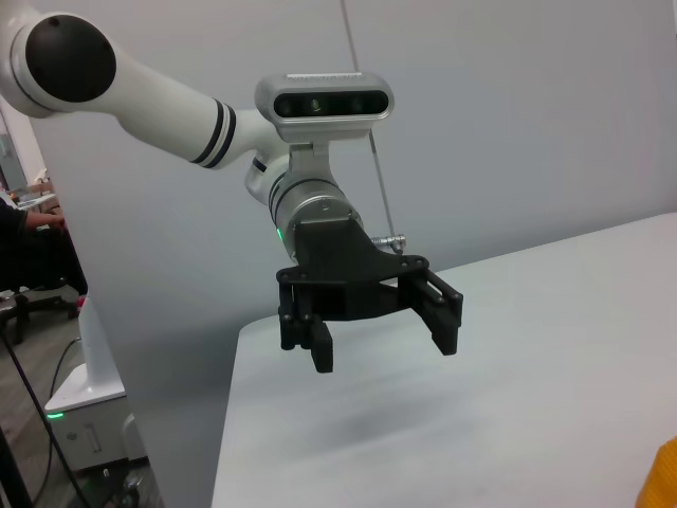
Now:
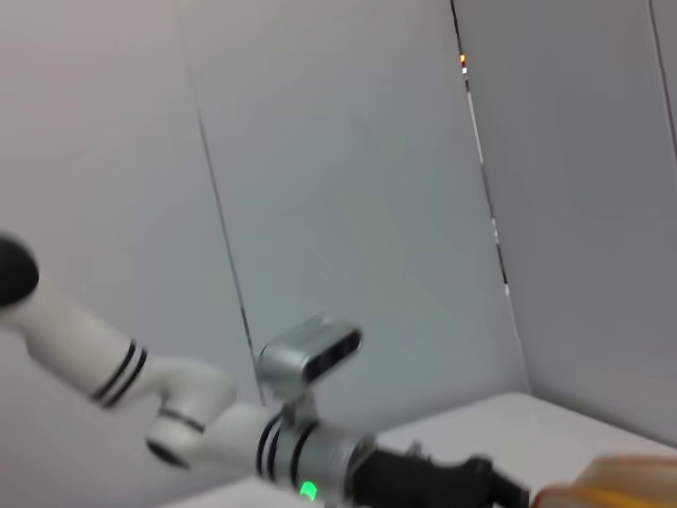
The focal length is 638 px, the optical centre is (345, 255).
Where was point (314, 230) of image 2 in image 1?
[451, 23]
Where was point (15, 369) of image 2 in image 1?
[140, 176]
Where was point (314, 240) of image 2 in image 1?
[450, 36]
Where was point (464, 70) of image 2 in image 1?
out of view
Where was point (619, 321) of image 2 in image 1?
out of view
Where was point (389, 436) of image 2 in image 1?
[530, 260]
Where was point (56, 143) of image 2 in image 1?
out of view
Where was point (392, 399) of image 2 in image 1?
[534, 222]
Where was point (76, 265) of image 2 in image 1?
[192, 66]
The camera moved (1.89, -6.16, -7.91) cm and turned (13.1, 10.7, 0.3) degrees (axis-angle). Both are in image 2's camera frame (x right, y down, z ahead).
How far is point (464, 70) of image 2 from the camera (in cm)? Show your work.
Same point in image 1: out of view, so can't triangulate
Estimated depth: about 101.1 cm
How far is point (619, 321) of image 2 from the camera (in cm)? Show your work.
Same point in image 1: out of view, so can't triangulate
Estimated depth: about 80.4 cm
